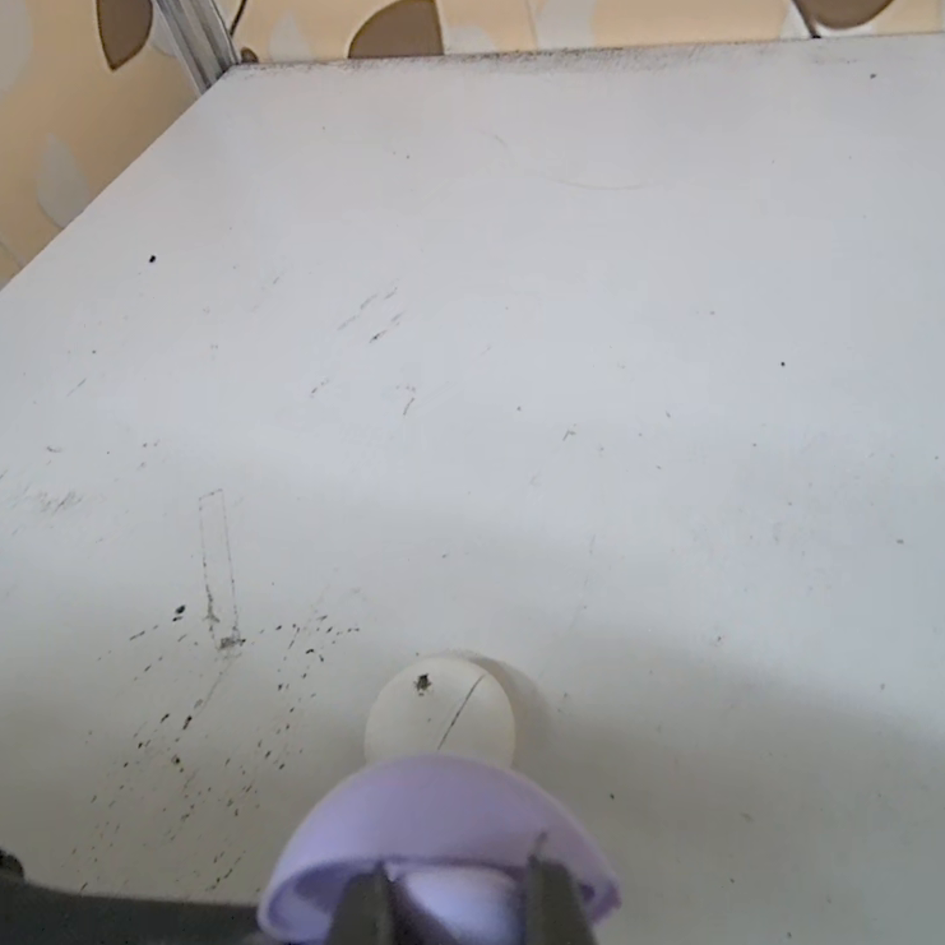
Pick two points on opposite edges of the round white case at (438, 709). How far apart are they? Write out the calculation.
True size ≈ 4.7 cm
Opposite edges: (371, 708), (515, 711)
Size in pixels = √((515 − 371)² + (711 − 708)²) = 144 px
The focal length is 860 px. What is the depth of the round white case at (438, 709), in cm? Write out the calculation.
Depth = focal length × true size ÷ size in pixels = 860 × 4.7 ÷ 144 = 28.1 cm
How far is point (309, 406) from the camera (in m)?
0.42
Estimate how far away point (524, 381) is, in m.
0.39
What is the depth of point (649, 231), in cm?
44.0
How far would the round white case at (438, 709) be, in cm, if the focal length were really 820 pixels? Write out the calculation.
Depth = focal length × true size ÷ size in pixels = 820 × 4.7 ÷ 144 = 26.8 cm
